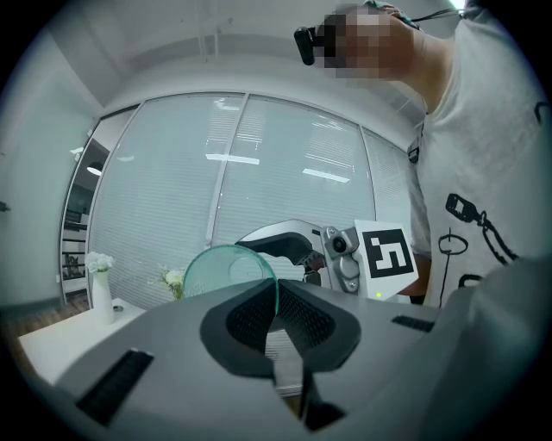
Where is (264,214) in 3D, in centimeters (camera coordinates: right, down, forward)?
(-7.0, -2.4, 71.9)

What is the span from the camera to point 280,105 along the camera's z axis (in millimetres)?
893

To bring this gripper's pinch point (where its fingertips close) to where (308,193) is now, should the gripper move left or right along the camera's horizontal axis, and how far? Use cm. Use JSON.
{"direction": "right", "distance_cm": 18.8}

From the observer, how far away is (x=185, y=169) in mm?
678

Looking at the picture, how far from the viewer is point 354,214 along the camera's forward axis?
82.8 centimetres

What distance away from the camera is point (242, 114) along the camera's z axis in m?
0.81

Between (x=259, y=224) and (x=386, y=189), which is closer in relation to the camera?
(x=259, y=224)

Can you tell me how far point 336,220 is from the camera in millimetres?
796

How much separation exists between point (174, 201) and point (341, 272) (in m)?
0.85

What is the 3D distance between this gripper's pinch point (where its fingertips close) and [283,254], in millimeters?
69

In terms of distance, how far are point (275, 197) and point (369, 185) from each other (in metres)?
0.78

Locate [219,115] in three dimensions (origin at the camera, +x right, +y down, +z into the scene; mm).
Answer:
(-432, -773, 779)

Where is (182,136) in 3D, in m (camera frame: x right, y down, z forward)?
(-0.666, -0.578, 0.705)

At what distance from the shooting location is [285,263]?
69.3cm

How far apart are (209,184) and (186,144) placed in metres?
0.38

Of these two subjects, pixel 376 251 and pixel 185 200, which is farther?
pixel 185 200

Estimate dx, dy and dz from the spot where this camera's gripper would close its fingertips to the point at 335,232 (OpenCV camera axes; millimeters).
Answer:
(65, -35, 44)

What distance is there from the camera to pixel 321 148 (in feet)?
2.87

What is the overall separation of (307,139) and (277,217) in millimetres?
636

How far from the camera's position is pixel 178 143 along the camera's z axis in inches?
27.26

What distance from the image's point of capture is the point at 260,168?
0.76 m

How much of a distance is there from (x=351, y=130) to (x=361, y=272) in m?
1.39

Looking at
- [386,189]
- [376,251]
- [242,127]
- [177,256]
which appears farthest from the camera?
[386,189]

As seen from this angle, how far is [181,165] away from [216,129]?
0.35 m

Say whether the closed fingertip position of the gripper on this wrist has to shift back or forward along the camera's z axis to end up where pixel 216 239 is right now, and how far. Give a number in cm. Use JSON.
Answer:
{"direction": "forward", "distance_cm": 53.8}

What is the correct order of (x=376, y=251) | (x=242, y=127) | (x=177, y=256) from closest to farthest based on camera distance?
(x=376, y=251), (x=177, y=256), (x=242, y=127)
